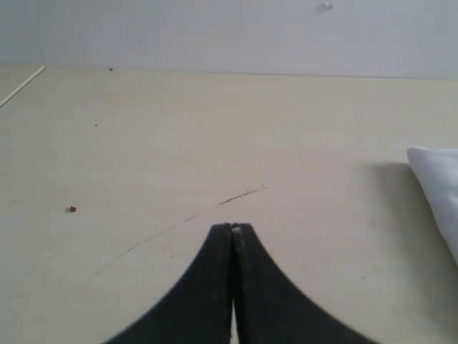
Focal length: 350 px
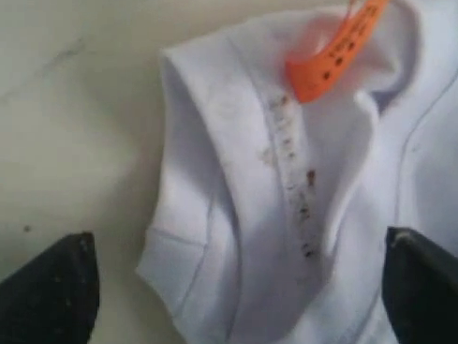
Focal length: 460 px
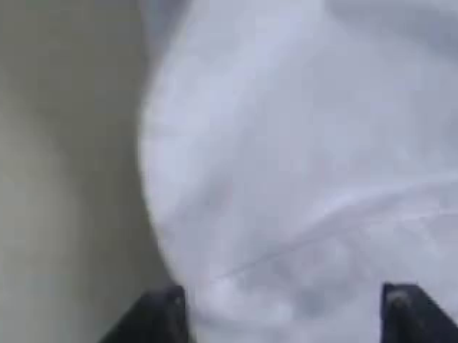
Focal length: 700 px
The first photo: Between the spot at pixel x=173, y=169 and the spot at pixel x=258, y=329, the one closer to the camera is the spot at pixel x=258, y=329.
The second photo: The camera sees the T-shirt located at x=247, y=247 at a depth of 0.136 m.
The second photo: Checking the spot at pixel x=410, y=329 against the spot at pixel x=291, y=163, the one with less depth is the spot at pixel x=410, y=329.
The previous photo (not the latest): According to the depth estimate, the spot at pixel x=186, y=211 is 0.134 m from the camera.
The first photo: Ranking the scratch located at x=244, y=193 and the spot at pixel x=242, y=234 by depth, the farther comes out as the scratch located at x=244, y=193.
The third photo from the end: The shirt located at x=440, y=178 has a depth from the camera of 0.374 m.
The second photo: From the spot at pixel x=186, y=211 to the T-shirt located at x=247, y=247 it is 0.020 m.
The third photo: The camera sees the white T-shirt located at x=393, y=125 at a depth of 0.214 m.
